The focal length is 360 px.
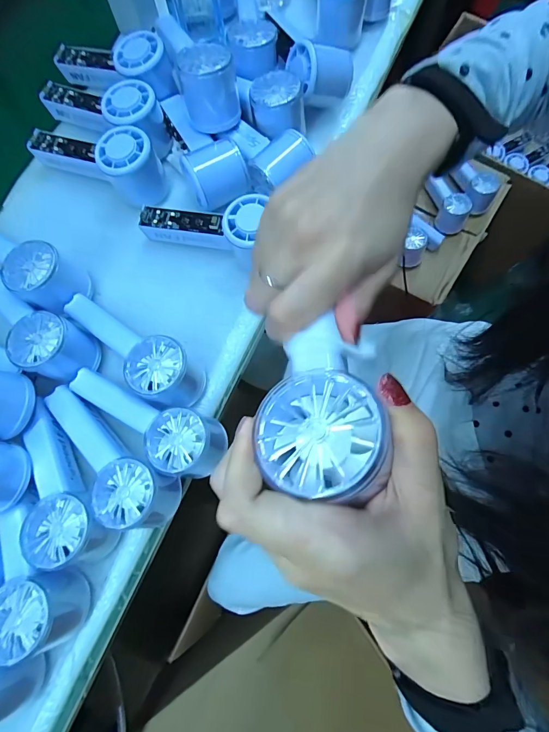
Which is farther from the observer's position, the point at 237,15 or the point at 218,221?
the point at 237,15

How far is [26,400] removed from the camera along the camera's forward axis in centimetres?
32.1

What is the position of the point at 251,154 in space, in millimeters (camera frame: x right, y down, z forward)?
(-24, -221, 378)

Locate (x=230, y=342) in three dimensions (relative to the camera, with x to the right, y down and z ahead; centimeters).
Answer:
(-4.6, -2.4, 37.8)

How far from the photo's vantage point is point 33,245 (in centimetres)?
34.6

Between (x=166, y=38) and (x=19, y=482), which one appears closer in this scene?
(x=19, y=482)

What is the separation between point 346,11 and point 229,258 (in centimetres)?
32.9

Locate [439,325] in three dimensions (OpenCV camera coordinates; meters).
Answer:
(0.237, -0.058, 0.519)

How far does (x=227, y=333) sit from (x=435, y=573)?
28.4cm

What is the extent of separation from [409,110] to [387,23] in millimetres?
412

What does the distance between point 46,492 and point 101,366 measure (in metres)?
0.124

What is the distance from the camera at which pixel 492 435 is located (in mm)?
349

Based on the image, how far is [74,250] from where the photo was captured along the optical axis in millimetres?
393

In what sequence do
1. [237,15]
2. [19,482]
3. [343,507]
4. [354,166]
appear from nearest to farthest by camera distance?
[343,507] < [354,166] < [19,482] < [237,15]

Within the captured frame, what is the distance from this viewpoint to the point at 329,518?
130 millimetres

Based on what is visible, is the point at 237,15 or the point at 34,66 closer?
the point at 237,15

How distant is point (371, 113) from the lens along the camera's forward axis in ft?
0.626

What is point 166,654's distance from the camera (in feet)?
1.949

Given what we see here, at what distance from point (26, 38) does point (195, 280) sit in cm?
62.4

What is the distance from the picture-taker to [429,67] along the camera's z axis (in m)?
0.210

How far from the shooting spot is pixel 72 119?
1.383ft

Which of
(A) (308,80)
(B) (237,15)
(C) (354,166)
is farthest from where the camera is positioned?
(B) (237,15)

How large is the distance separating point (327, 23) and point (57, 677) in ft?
2.415
